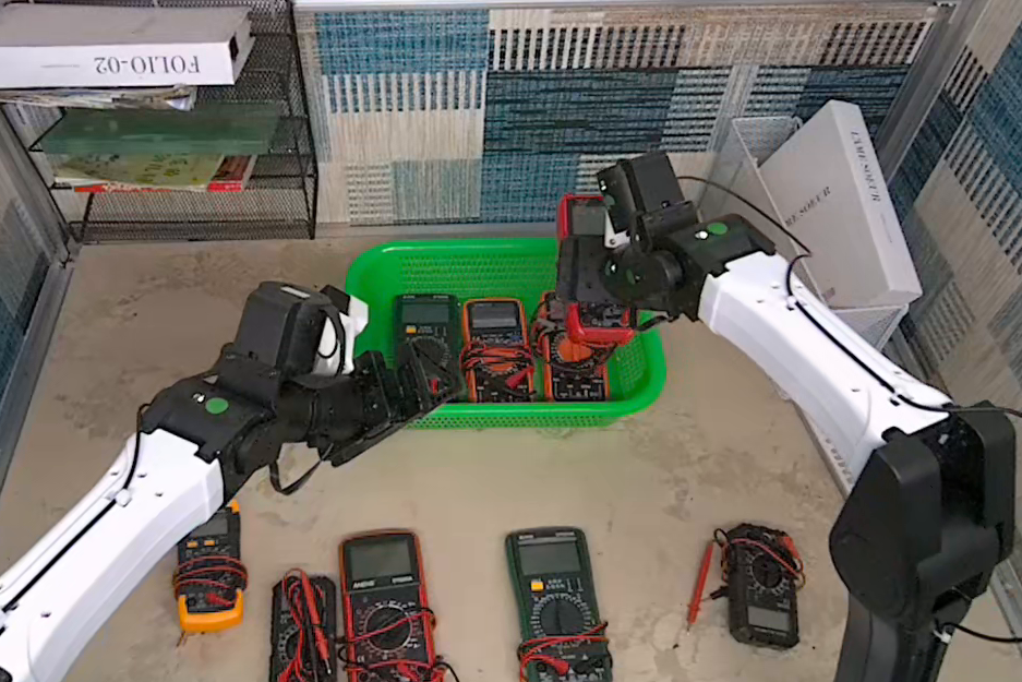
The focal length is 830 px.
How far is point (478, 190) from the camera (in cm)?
123.0
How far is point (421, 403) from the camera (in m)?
0.682
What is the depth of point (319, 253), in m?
1.211
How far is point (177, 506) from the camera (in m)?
0.518
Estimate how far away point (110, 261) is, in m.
1.222
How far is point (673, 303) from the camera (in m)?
0.667
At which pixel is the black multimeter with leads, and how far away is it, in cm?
(302, 608), 83.9 cm
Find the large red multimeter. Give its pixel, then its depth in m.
(391, 646), 0.821 m
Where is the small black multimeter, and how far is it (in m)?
(743, 625), 0.833 m
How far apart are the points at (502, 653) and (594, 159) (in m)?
0.684
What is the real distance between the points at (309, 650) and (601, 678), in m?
0.286
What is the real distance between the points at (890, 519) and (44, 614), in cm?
48.8
